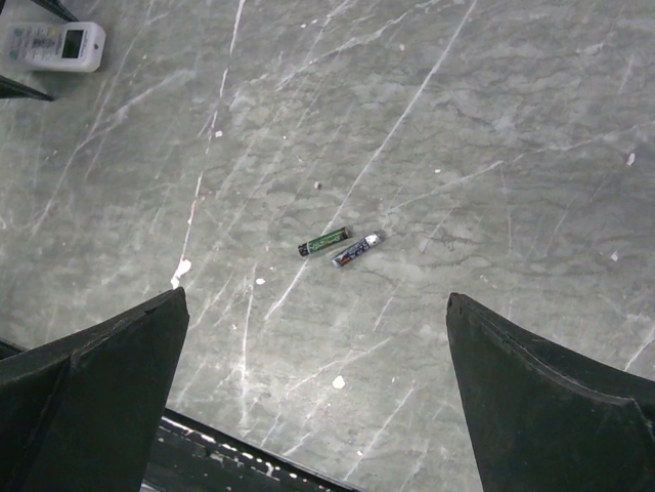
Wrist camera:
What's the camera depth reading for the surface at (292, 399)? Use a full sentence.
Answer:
The depth of the surface at (292, 399) is 36.3 centimeters.
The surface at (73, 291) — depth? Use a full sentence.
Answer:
The camera sees the surface at (73, 291) at a depth of 45.2 centimeters.
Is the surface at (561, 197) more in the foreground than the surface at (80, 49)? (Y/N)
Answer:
Y
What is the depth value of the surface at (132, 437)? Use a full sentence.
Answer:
In this image, the depth of the surface at (132, 437) is roughly 11.0 centimeters.
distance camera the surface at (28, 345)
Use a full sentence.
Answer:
From the viewpoint of this photo, the surface at (28, 345) is 46.7 centimeters away.
